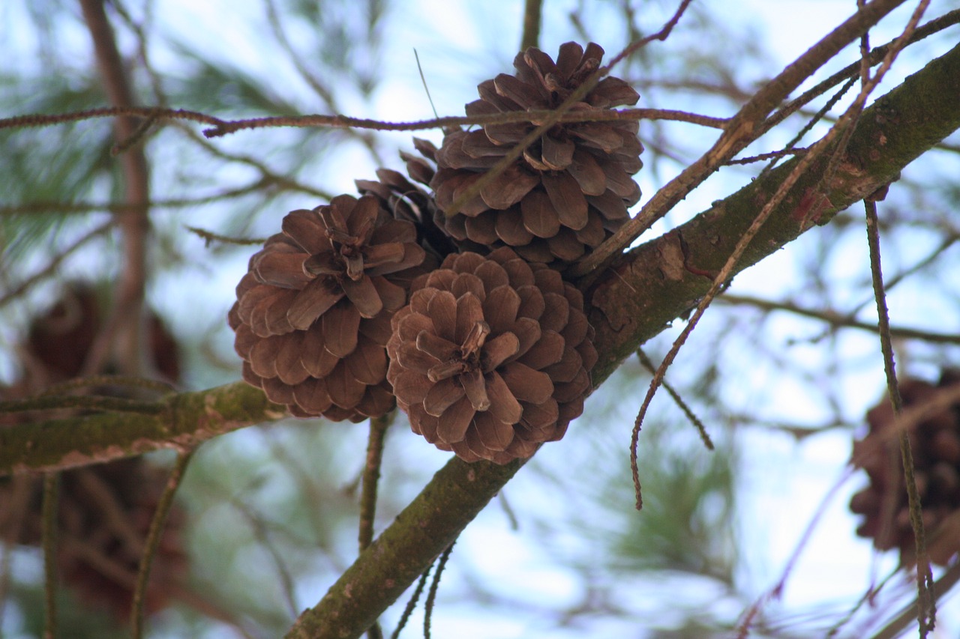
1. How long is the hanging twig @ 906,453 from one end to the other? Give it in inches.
roughly 5.3 inches
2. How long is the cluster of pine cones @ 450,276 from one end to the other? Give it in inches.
roughly 6.6 inches
